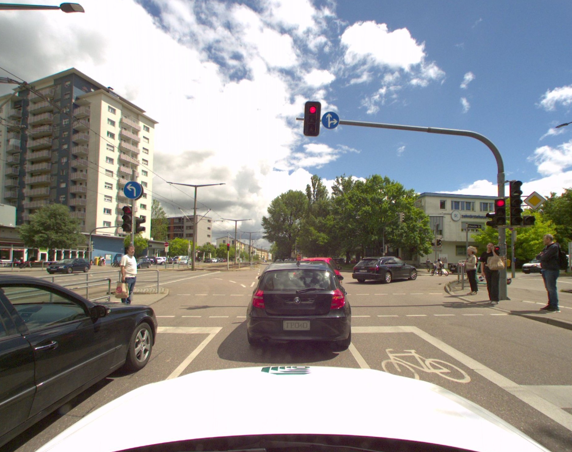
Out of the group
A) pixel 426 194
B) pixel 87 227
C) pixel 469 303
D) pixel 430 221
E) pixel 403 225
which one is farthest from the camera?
pixel 87 227

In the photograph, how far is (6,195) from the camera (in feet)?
226

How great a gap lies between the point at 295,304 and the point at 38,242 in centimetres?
5015

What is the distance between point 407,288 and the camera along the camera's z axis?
13.1 meters

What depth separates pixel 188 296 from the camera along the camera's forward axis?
10866mm

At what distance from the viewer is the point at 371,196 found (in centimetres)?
4312

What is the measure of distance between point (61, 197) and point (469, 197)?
77353mm

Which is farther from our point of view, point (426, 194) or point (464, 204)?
point (464, 204)

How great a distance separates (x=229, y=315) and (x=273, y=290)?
3323 millimetres

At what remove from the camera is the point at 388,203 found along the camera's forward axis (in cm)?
3812

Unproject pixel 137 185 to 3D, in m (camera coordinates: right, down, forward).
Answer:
(-4.84, -1.29, 9.77)

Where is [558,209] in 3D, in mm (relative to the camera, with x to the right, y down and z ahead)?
(18638, -1055, 20915)

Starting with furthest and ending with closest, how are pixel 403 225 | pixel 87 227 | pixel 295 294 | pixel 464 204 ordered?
1. pixel 87 227
2. pixel 464 204
3. pixel 403 225
4. pixel 295 294

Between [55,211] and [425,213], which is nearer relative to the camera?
[425,213]

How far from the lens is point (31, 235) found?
4064 centimetres

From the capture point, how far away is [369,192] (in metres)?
41.5

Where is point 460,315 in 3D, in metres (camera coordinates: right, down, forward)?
(4.26, 2.17, 7.18)

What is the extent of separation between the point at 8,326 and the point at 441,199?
47532mm

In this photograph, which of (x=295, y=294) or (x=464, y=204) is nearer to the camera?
(x=295, y=294)

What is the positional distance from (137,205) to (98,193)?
9.78 metres

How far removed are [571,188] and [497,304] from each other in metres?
18.6

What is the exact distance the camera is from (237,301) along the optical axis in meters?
9.71

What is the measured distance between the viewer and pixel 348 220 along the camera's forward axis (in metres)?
40.0
